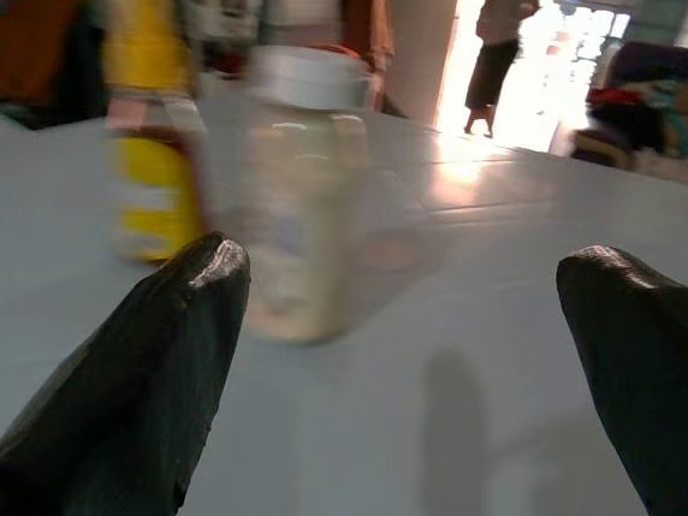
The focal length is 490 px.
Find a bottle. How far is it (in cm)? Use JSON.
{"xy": [310, 152], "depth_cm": 20.8}
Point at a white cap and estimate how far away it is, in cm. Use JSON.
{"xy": [302, 77], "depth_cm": 19.7}
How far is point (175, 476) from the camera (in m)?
0.069
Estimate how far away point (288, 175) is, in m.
0.211
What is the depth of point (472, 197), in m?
0.487
